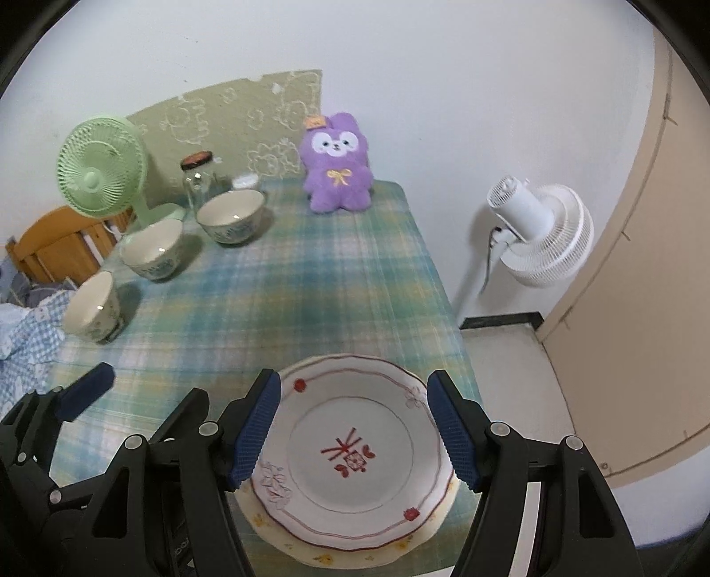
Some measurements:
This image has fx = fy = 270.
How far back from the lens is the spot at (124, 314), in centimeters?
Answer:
It's roughly 34.8cm from the lens.
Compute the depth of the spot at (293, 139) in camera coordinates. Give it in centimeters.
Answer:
Somewhere near 52.8cm.
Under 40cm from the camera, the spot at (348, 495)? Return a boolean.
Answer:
True
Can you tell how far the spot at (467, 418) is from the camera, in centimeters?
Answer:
Around 8.0cm.
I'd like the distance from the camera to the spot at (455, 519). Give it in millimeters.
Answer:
Roughly 196mm from the viewpoint.
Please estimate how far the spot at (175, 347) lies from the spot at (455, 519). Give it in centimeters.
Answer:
About 40.0cm, straight-line.
